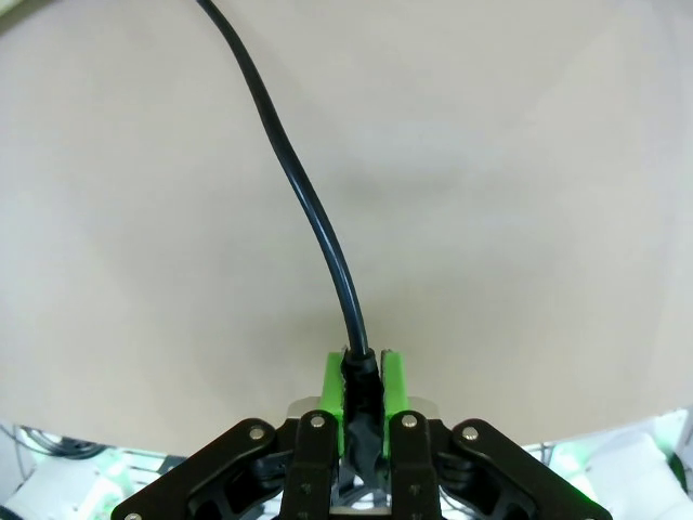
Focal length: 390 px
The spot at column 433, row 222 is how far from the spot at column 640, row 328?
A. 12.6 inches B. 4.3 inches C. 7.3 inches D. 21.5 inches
C. 7.3 inches
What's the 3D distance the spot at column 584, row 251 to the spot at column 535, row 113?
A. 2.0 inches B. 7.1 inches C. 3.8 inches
C. 3.8 inches
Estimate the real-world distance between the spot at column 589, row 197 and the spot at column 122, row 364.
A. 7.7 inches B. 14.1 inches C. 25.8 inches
B. 14.1 inches
